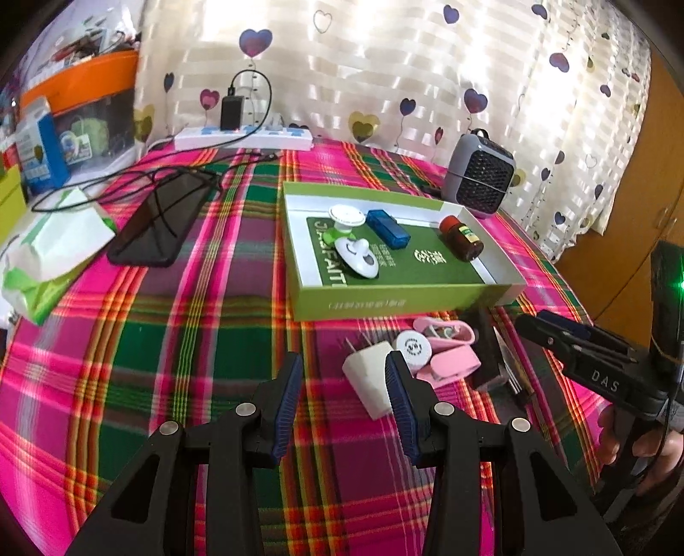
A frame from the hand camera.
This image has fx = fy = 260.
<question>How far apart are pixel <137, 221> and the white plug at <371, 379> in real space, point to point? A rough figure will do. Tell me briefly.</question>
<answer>Close to 10 inches.</answer>
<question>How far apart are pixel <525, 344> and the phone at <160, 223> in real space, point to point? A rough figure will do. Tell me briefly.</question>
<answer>Close to 15 inches.</answer>
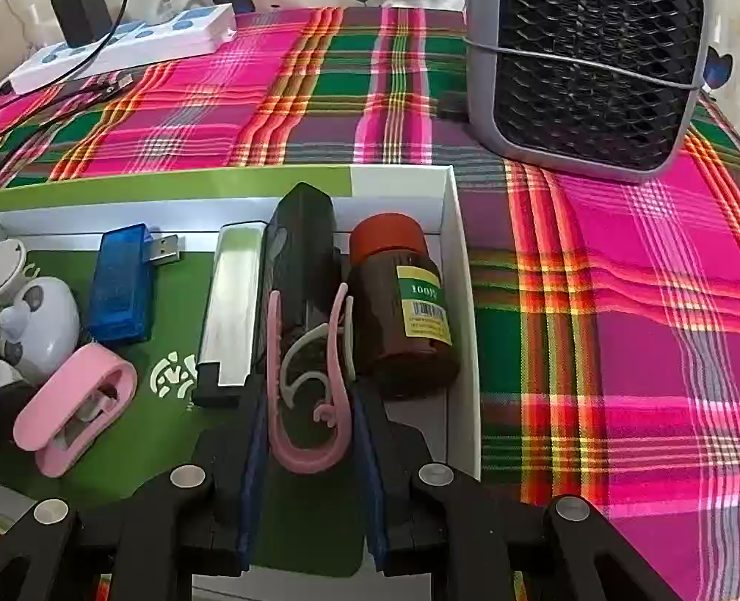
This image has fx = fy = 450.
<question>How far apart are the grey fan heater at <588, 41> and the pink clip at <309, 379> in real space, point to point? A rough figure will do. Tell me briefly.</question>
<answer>Close to 7 inches.</answer>
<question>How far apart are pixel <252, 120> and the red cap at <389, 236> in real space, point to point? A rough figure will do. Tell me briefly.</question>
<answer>Close to 6 inches.</answer>
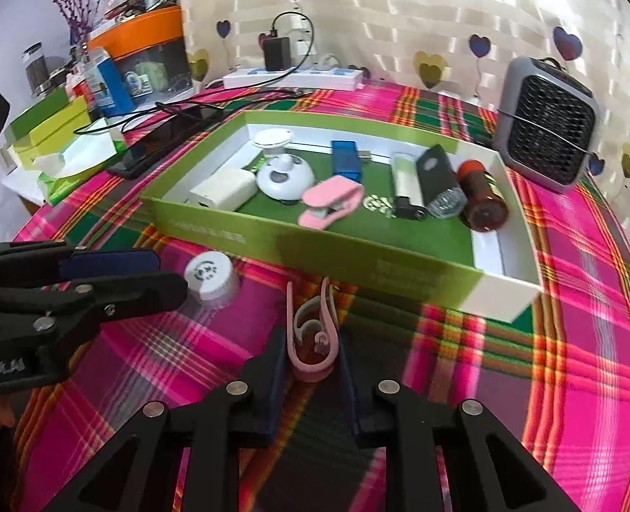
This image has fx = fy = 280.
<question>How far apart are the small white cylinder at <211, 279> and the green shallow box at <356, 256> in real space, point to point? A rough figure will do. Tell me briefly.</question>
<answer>Close to 3 inches.</answer>
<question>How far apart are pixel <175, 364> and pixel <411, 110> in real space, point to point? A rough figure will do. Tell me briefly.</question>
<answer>Close to 16 inches.</answer>
